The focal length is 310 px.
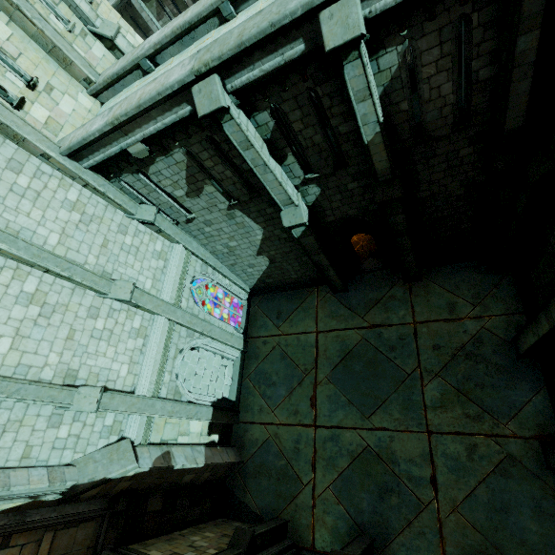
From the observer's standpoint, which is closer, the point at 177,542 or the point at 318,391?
the point at 177,542

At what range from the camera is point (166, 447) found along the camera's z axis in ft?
34.3

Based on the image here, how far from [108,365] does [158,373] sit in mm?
1718

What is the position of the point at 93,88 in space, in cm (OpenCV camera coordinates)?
(-636, -654, 1100)

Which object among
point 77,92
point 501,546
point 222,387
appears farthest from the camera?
point 222,387

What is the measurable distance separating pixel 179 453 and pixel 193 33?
44.5 ft

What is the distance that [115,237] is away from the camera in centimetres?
1090

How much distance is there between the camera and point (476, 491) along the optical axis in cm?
911

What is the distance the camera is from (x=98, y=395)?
28.5 ft

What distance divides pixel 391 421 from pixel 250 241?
9.02 m

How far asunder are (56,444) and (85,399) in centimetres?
128

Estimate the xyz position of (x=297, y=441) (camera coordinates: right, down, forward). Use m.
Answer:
(0.83, 6.85, 12.39)

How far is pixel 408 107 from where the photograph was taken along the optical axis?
766cm

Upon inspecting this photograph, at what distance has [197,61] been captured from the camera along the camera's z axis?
704 cm

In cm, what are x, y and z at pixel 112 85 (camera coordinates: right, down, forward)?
(-569, -659, 1091)

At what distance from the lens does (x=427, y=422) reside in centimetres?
1052

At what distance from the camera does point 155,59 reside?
398 inches

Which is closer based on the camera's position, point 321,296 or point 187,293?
point 187,293

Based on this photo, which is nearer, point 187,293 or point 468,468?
point 468,468

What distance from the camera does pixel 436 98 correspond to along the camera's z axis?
7.43 metres

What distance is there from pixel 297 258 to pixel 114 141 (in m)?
8.03

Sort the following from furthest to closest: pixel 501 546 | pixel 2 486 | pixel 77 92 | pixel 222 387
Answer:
pixel 222 387 > pixel 77 92 > pixel 501 546 > pixel 2 486

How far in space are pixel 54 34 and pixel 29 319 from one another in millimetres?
8898
